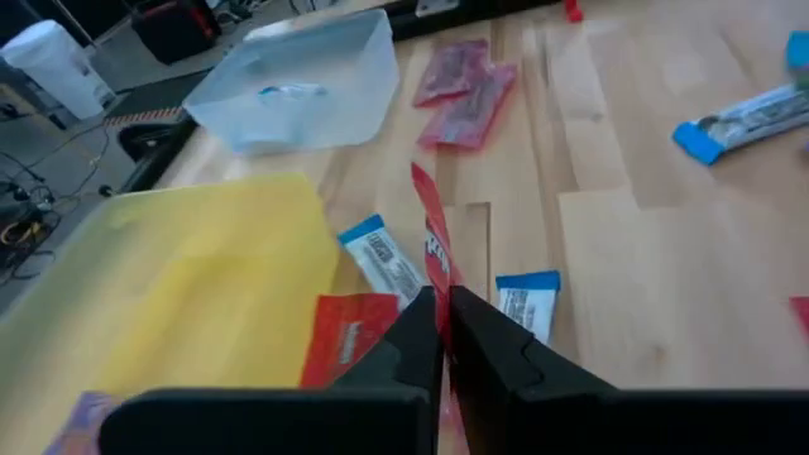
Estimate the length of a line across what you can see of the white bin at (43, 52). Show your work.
Actual size ≈ 41.3 cm
Edges: (44, 89), (78, 46)
Size in the image = √((78 − 44)² + (89 − 46)²) = 55 px
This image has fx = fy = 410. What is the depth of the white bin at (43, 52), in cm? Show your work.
Depth = focal length × actual size ÷ size in the image = 410 × 41.3 ÷ 55 = 307.9 cm
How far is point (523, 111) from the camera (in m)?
0.33
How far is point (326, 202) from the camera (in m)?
0.33
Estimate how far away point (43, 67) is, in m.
3.00
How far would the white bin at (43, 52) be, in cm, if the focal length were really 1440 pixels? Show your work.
Depth = focal length × actual size ÷ size in the image = 1440 × 41.3 ÷ 55 = 1081.3 cm
